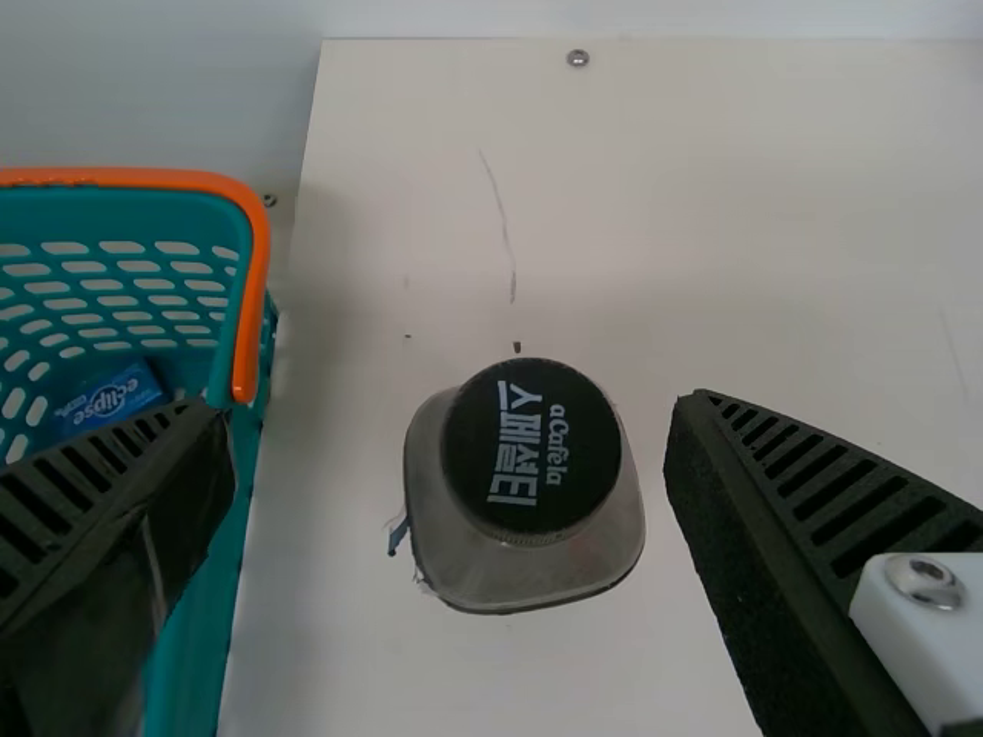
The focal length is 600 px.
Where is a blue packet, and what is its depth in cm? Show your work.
Pixel: (125, 392)
Edges: (53, 421), (155, 379)
Apparent size = √((155 − 53)² + (421 − 379)²) = 110 px
Real size ≈ 7.5 cm
Depth = focal length × real size / apparent size = 600 × 7.5 / 110 = 40.9 cm
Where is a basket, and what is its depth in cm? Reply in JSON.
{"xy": [128, 261], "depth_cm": 35.5}
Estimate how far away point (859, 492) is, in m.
0.081
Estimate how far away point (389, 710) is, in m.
0.254
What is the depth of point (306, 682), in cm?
25.8
